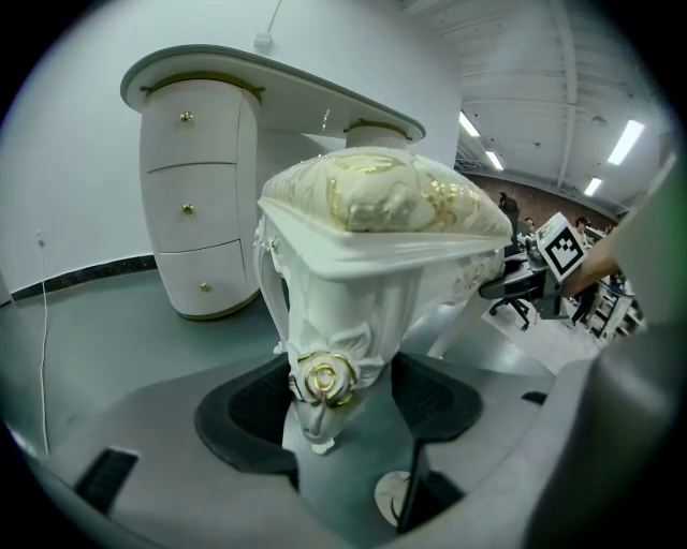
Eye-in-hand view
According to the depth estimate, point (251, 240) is 51.8 centimetres from the camera.
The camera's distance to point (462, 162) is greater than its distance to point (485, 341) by 369.0 centimetres.
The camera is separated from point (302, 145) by 77.3 centimetres.
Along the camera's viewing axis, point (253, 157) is 43.4 centimetres out.
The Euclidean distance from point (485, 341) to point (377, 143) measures 93.2 centimetres.
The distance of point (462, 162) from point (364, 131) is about 638.2 centimetres.
